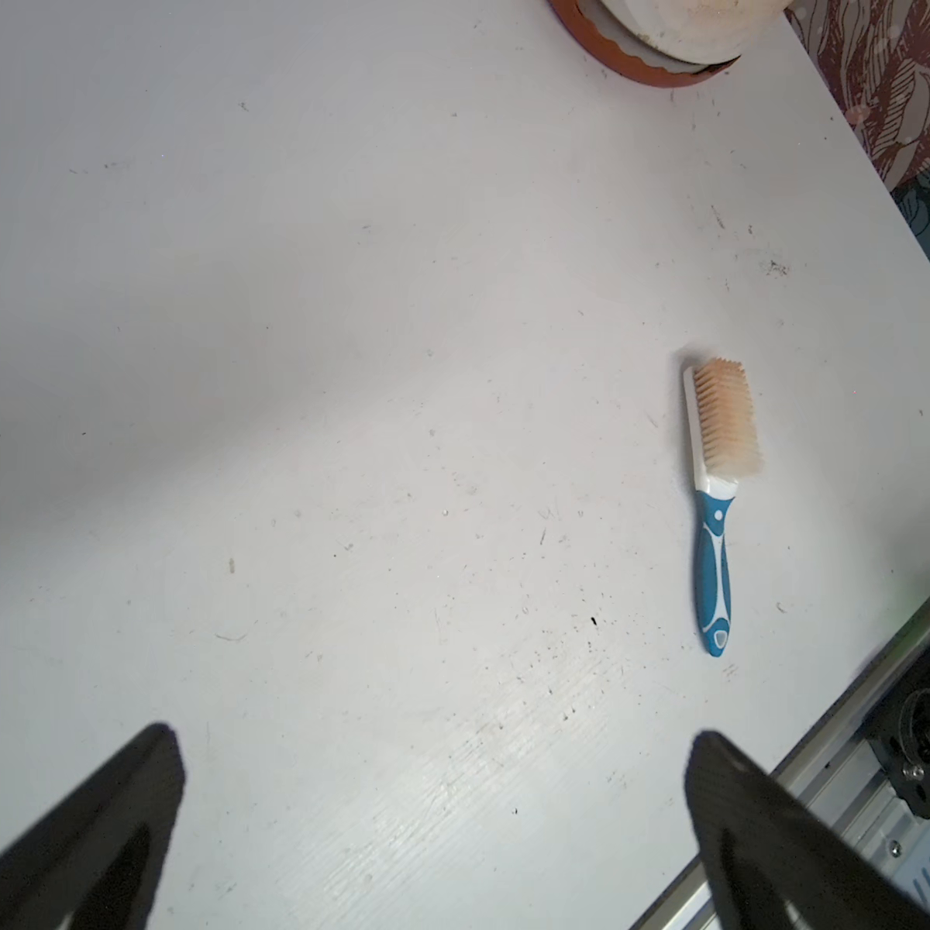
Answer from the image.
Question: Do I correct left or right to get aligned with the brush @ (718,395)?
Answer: Right

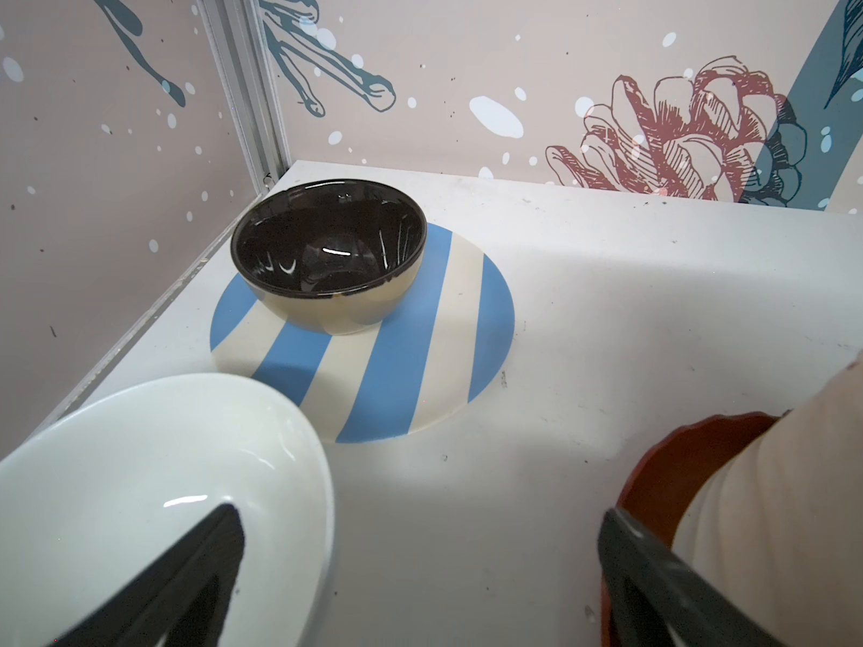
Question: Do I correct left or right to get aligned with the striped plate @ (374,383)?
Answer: Left

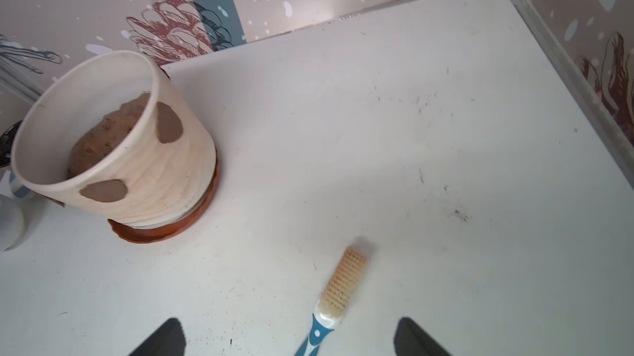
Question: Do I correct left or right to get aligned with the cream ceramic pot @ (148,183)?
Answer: Left

